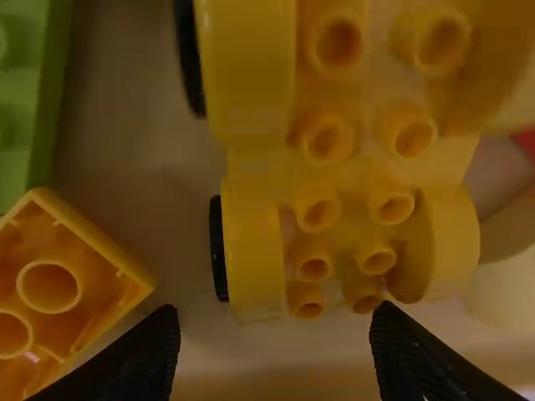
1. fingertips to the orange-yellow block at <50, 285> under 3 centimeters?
no
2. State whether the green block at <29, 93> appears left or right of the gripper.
left
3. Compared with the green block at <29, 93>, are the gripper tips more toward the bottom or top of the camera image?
bottom
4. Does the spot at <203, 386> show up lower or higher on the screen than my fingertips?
lower
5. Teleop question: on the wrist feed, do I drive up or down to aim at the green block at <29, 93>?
up
